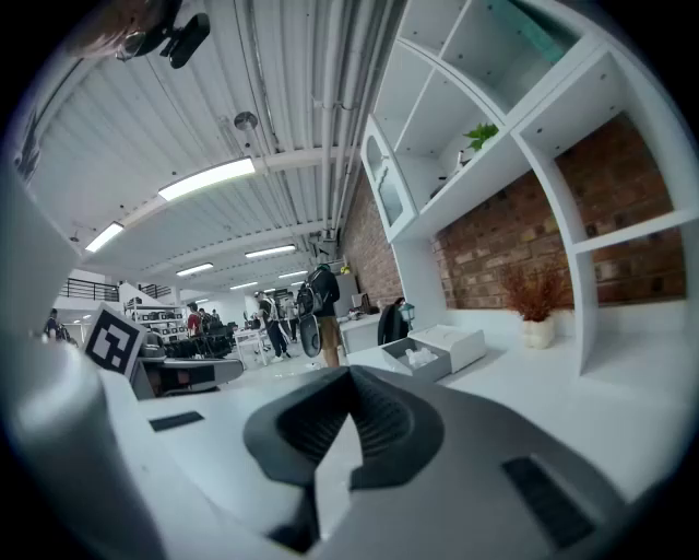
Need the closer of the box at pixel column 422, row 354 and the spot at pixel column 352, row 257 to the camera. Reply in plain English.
the box at pixel column 422, row 354
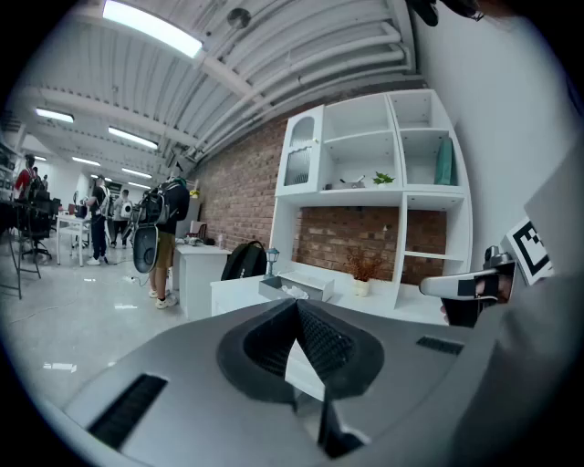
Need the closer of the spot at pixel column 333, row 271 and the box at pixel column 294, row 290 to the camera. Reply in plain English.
the box at pixel column 294, row 290
